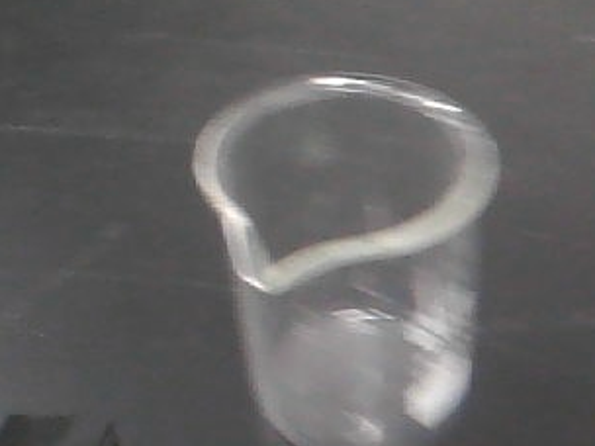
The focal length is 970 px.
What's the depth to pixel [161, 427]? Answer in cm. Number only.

23.0

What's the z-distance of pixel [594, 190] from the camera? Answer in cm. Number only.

27.7

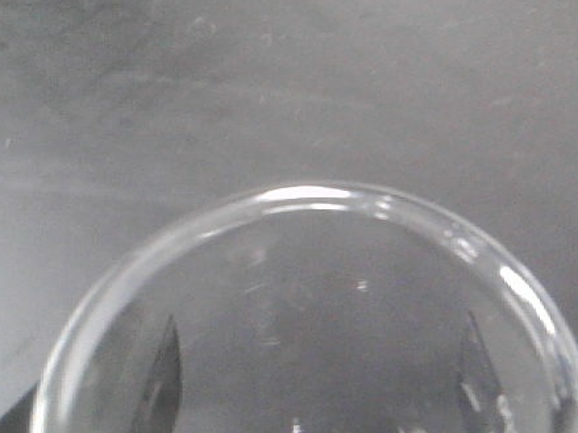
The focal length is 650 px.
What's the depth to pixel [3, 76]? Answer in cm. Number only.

26.1

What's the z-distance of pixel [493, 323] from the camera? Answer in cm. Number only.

9.3

